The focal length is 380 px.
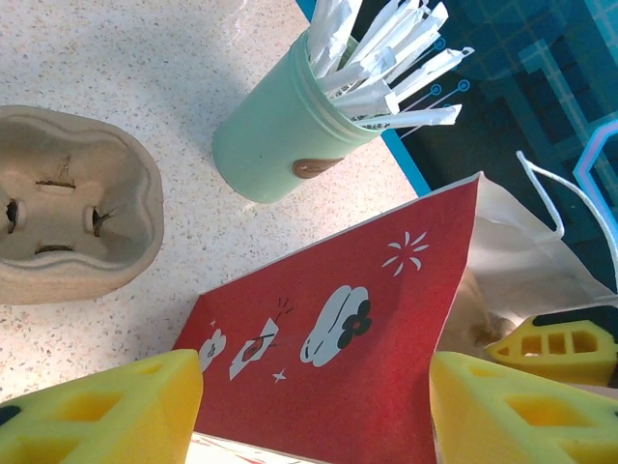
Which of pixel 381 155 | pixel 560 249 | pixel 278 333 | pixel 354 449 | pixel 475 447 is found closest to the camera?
pixel 475 447

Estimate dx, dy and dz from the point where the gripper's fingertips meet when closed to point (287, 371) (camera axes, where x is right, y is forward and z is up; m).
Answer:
(-0.009, 0.043, -0.016)

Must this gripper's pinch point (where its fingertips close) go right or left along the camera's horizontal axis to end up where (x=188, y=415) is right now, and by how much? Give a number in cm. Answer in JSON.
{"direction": "left", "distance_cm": 2.9}

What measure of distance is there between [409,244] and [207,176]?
0.294 metres

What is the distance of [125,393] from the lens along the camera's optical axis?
6.8cm

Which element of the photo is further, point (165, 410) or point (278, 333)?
point (278, 333)

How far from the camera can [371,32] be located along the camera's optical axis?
0.328 m

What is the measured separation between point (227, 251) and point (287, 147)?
0.117 metres

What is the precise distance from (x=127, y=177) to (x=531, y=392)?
0.821 ft

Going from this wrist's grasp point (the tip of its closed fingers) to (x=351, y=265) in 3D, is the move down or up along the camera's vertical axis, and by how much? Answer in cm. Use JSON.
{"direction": "up", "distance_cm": 2.1}

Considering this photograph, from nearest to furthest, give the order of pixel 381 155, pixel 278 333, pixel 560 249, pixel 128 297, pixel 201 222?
pixel 278 333
pixel 560 249
pixel 128 297
pixel 201 222
pixel 381 155

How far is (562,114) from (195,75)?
0.496 meters

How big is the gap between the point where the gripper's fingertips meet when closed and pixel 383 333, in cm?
2.7

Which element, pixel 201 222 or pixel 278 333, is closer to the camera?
pixel 278 333

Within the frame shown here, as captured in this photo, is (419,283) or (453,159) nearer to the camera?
(419,283)

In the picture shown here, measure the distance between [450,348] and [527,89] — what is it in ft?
1.576

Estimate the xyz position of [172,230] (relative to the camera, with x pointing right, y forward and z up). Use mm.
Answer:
(-123, 337, 1)

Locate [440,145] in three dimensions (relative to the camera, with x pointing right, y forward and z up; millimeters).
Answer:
(225, 641, 147)

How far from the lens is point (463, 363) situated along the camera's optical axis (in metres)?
0.079

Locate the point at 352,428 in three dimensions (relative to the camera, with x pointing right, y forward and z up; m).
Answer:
(0.011, 0.097, -0.051)

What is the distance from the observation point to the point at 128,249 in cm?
23.1

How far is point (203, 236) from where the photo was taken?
35.5cm

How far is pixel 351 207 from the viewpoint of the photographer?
1.675 feet

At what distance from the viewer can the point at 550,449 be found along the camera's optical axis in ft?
0.172

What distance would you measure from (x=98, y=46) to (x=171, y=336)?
275 mm

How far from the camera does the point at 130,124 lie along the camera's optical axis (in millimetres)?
344

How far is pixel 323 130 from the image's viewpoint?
0.304m
